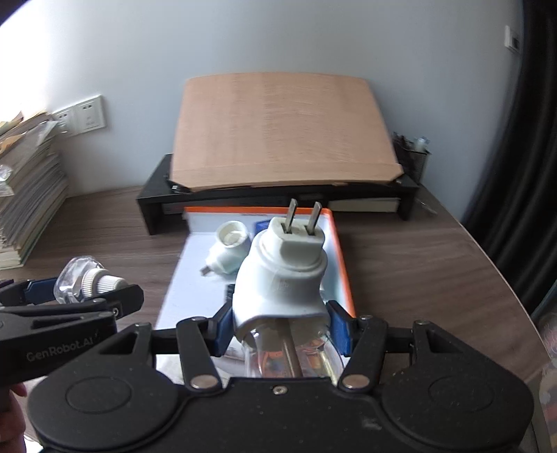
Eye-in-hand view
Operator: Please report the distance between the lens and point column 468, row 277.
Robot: Around 35.5 cm
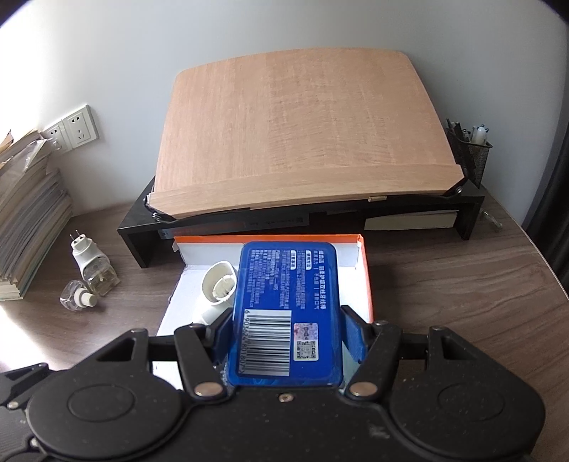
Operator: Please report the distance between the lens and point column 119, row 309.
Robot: Around 30.4 cm
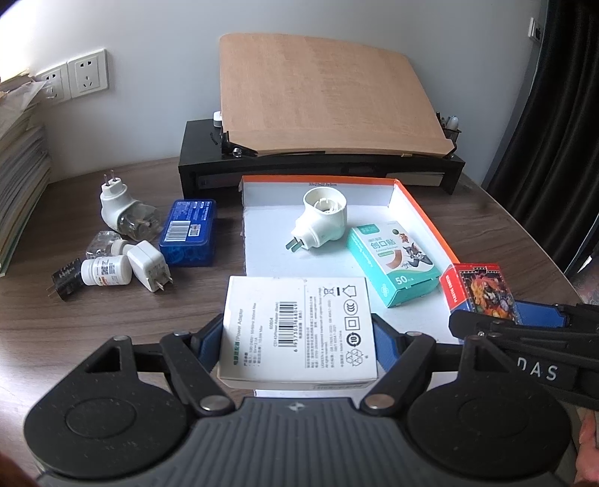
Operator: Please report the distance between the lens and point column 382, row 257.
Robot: Around 29.2 cm
